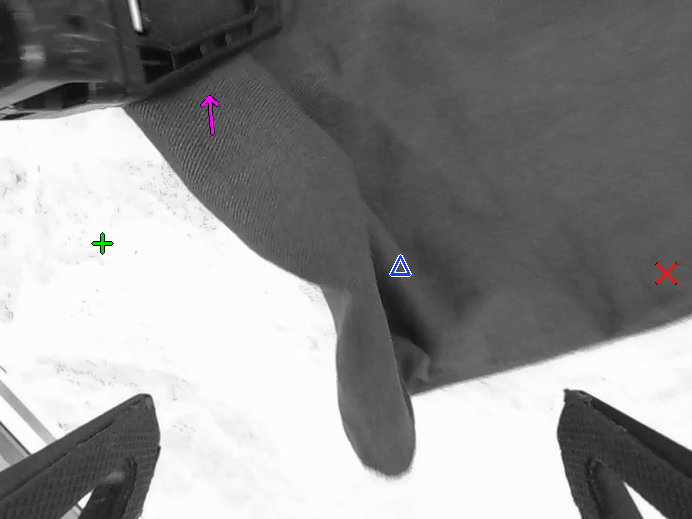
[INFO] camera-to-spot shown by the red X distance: 18.2 cm
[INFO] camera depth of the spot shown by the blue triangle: 19.3 cm
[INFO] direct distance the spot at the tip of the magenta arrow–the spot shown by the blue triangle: 10.5 cm
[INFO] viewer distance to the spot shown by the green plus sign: 20.9 cm
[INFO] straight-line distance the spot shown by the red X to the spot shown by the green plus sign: 26.2 cm
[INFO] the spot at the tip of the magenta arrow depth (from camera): 13.3 cm
